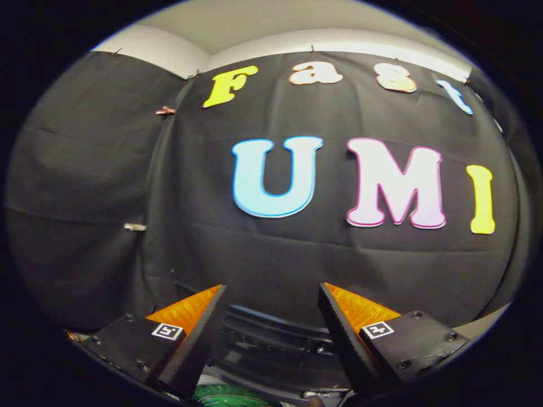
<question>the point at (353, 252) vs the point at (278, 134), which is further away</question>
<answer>point at (278, 134)</answer>
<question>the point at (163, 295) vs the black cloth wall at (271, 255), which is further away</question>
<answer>point at (163, 295)</answer>
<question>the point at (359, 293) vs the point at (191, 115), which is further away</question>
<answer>point at (191, 115)</answer>
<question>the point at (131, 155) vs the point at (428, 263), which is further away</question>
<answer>point at (131, 155)</answer>
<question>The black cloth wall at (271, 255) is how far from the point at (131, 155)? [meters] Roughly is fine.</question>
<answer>0.85</answer>
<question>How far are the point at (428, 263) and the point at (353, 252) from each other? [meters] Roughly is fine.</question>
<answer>0.28</answer>
